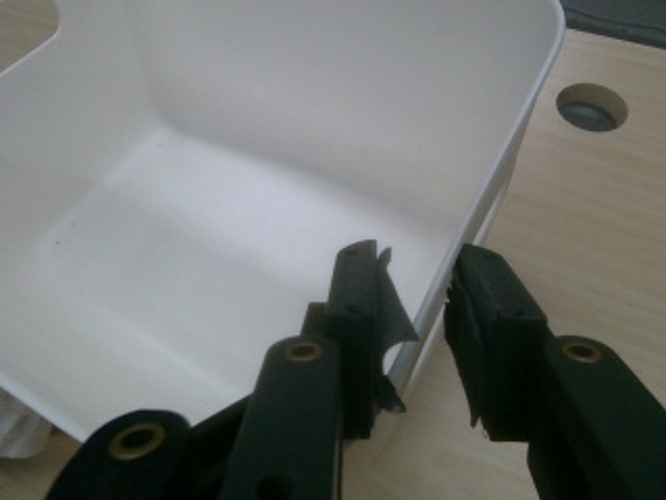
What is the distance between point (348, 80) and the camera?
22.8cm

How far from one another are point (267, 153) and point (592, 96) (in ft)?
0.794

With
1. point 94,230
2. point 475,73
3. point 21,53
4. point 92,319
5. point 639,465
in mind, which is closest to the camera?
point 639,465

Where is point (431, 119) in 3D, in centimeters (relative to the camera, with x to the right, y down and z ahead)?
(5.0, -6.5, 22.2)

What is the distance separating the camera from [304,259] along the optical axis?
26.2cm

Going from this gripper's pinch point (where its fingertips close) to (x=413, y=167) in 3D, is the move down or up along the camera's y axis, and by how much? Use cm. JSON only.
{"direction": "up", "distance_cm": 5.2}

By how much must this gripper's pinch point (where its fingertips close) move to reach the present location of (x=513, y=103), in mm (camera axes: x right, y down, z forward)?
(60, -71, 80)

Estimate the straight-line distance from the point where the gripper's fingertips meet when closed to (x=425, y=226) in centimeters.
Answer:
15.4

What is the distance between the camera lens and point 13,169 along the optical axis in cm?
26.2

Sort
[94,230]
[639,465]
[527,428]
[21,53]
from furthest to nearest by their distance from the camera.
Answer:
[21,53], [94,230], [527,428], [639,465]

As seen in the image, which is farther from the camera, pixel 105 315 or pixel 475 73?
pixel 105 315

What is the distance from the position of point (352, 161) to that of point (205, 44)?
10.4 centimetres

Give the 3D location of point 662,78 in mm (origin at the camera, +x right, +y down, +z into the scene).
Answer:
(245, -128, 313)

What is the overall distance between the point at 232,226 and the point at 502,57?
0.177 m

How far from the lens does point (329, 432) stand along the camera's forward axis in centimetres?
5.4

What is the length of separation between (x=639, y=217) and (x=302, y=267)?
20.6cm

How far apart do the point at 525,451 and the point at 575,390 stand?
176 mm

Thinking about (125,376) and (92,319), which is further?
(92,319)

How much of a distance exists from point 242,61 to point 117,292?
147 mm

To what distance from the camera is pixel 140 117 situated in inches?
12.14

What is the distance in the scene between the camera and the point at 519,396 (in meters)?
0.073

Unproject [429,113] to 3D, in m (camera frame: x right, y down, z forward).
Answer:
(0.048, -0.068, 0.221)

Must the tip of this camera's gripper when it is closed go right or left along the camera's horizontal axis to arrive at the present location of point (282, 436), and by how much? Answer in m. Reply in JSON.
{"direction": "left", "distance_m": 0.025}

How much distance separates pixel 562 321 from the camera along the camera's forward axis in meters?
0.234

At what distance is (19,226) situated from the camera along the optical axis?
27.3 centimetres

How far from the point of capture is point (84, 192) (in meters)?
0.295

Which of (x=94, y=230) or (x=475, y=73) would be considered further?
(x=94, y=230)
